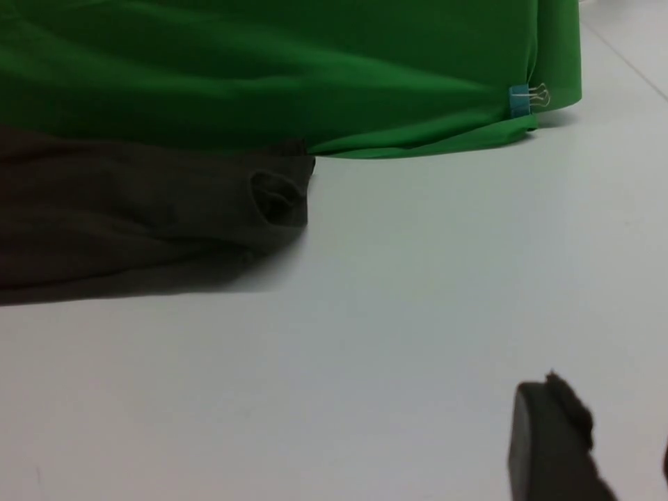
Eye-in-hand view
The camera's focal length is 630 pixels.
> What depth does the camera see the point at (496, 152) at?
approximately 58.1 cm
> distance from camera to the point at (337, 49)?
approximately 60.4 cm
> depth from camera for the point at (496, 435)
approximately 30.7 cm
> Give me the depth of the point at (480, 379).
approximately 34.0 cm
